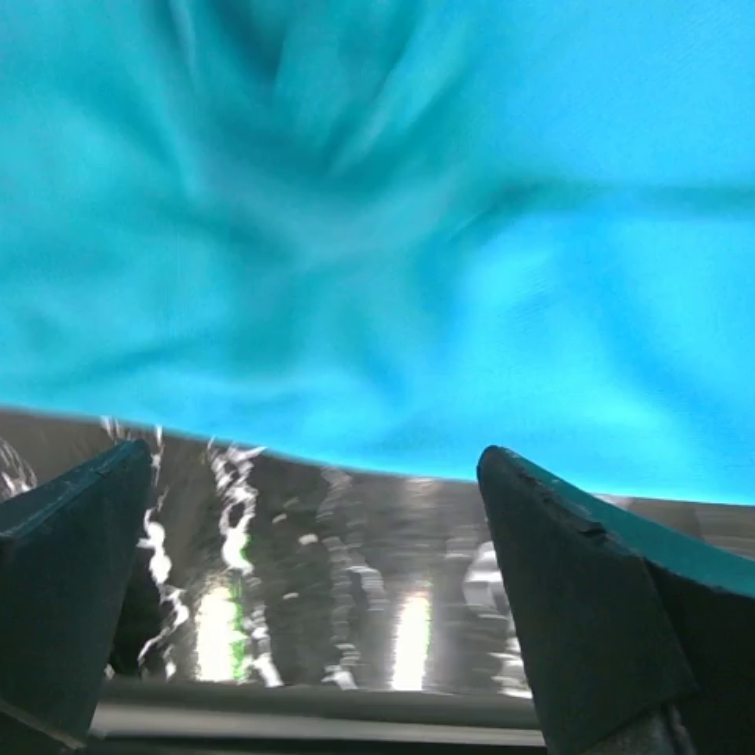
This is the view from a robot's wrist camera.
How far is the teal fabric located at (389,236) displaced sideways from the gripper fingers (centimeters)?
right by 2.2
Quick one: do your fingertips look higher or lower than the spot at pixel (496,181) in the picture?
lower
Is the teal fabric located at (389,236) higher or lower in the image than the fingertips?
higher
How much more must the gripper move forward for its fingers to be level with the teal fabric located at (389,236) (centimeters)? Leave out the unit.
7.8
